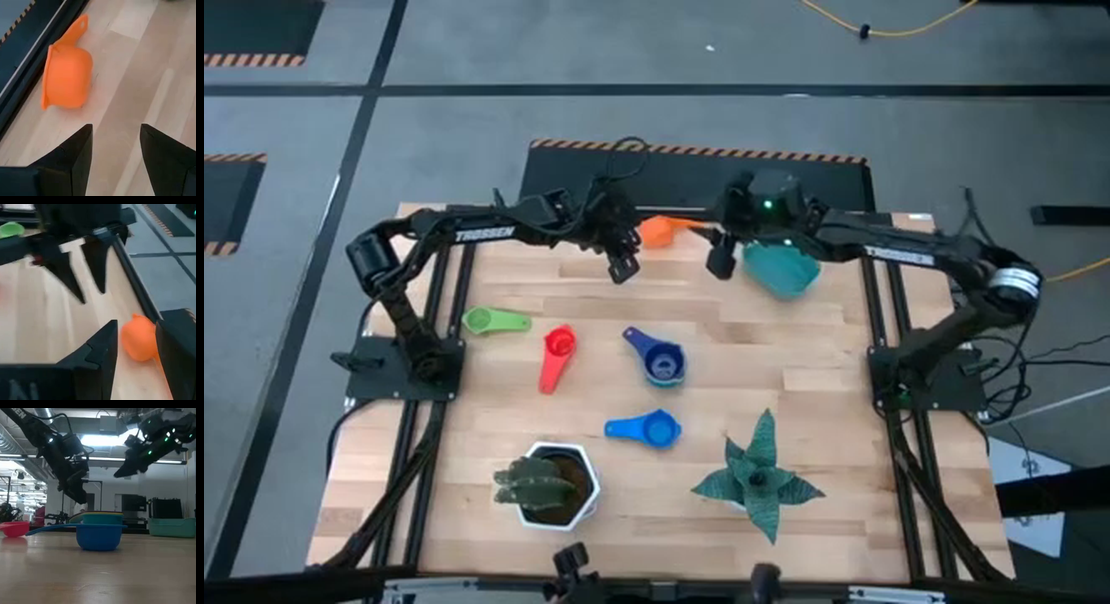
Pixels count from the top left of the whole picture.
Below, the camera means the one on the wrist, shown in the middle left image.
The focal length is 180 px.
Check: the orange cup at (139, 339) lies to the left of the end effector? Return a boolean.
false

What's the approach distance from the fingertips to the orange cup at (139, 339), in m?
0.137 m

